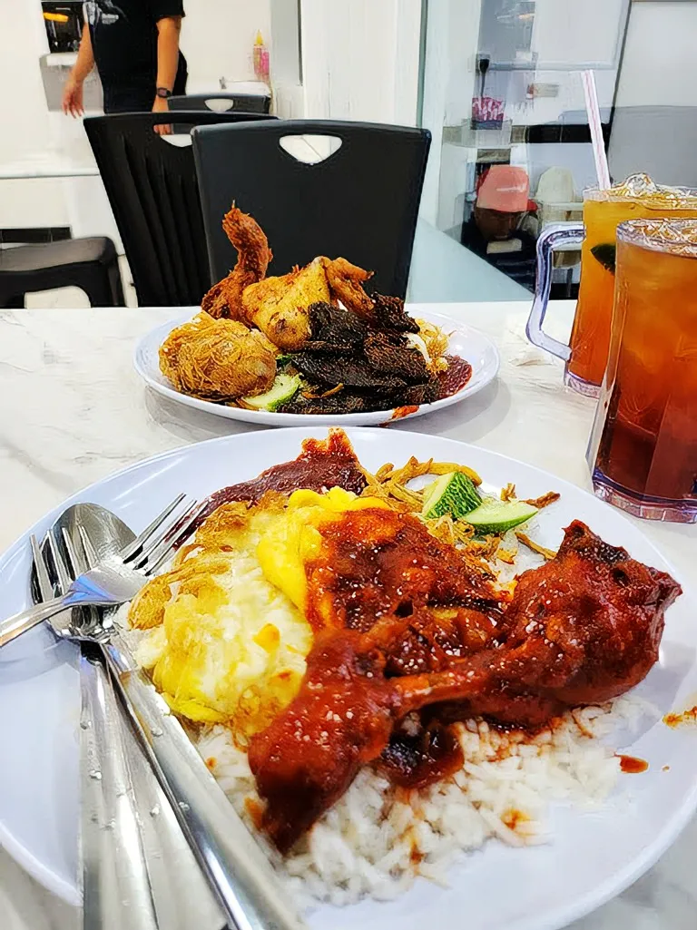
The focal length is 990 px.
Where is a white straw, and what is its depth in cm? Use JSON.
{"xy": [595, 129], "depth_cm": 55.0}
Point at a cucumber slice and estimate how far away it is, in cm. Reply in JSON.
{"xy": [500, 515], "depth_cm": 42.2}
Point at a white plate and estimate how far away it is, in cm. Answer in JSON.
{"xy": [457, 346], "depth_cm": 60.9}
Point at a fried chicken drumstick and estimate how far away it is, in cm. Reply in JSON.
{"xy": [498, 680], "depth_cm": 32.4}
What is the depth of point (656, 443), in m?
0.445
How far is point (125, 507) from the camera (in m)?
0.428
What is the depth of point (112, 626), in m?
0.364
